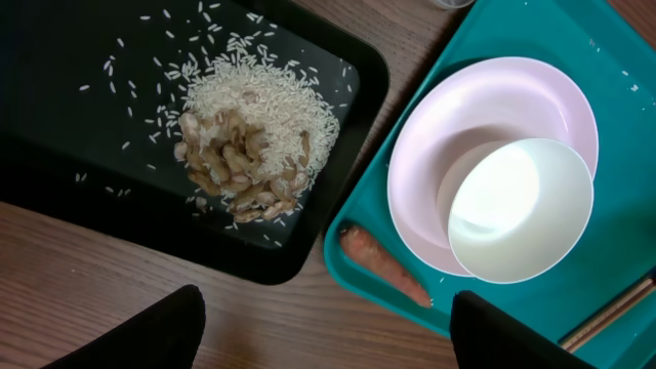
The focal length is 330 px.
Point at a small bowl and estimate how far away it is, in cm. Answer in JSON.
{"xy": [523, 201], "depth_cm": 29.4}
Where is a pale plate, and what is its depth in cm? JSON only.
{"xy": [508, 100], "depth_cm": 26.9}
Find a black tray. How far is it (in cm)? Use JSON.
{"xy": [67, 127], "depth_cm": 23.4}
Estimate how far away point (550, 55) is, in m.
0.271
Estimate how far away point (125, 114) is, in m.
0.237
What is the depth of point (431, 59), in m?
0.259
